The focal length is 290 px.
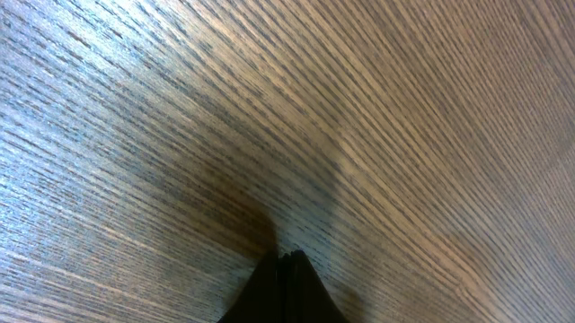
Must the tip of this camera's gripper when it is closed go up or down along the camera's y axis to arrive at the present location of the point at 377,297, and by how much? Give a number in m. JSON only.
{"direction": "down", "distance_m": 0.025}

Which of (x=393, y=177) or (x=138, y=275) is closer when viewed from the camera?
(x=138, y=275)

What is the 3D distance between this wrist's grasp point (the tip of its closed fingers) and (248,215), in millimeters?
20

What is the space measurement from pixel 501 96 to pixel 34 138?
0.162 metres

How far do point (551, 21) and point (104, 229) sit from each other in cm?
18.3

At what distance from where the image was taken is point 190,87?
0.082 metres

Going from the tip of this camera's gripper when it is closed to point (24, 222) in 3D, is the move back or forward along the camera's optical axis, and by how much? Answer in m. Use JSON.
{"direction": "back", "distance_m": 0.019}

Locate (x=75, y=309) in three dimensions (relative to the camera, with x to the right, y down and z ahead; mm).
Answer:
(-63, 44, 85)

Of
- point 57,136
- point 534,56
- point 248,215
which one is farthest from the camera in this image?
point 534,56

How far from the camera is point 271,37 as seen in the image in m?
0.085

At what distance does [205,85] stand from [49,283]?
71 mm

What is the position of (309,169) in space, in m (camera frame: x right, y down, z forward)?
(0.007, 0.002, 0.100)

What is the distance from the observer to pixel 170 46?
7.7cm

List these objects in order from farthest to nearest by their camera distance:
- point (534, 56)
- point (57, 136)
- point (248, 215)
1. point (534, 56)
2. point (248, 215)
3. point (57, 136)

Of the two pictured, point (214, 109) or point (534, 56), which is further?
point (534, 56)

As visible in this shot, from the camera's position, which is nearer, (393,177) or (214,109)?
(214,109)

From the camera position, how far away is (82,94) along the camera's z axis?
0.242 feet

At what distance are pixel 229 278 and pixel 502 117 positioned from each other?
0.129m

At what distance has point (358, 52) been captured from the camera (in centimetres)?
9.5

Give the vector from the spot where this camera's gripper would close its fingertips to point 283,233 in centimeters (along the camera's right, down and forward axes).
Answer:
(-0.1, -0.9, 0.7)

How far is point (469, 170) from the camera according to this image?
12.5 centimetres

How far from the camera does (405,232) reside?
12.1 centimetres

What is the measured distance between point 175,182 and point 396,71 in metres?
0.082

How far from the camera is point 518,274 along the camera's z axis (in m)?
0.156

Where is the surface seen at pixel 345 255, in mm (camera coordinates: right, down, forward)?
(22, 36, 114)

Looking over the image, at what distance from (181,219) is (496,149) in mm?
132

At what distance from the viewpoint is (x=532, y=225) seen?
0.149 m
